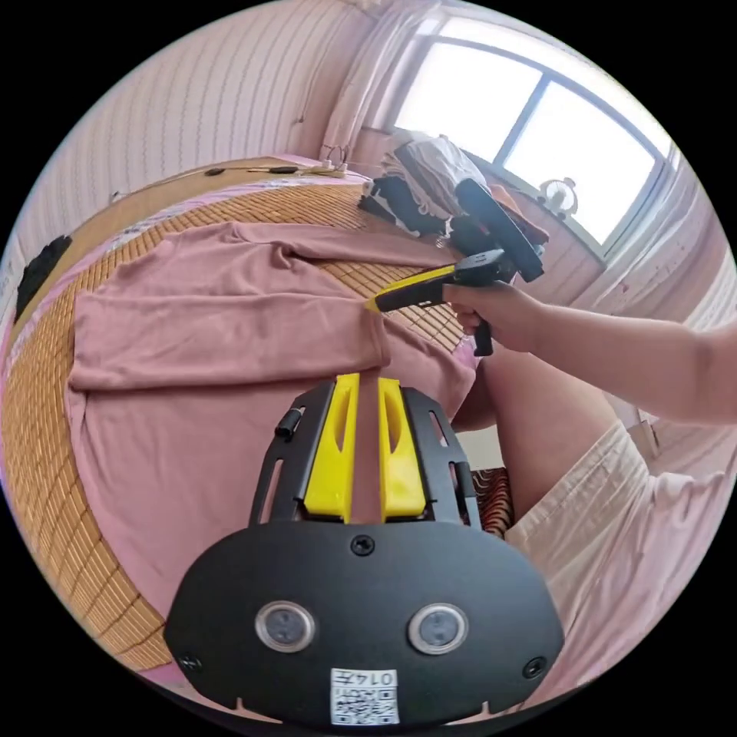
(1) How far back from the spot at pixel [459, 538] is the spot at pixel [267, 335] along the optical axis? No need to be exact.
Solution: 10 in.
(2) How far does the spot at pixel [203, 414] lie from the point of view of this shot? No need to be exact.
Solution: 9 in.
(3) farther from camera: the spot at pixel [229, 426] than the spot at pixel [234, 336]? (yes/no)
Solution: No.
(4) In three-dimensional space, how far apart are the spot at pixel [203, 414] and the spot at pixel [327, 357]? No need to be exact.
Solution: 7 in.
(5) How much is the distance from the spot at pixel [267, 335] to the spot at pixel [459, 538]? No need to be exact.
Solution: 13 in.
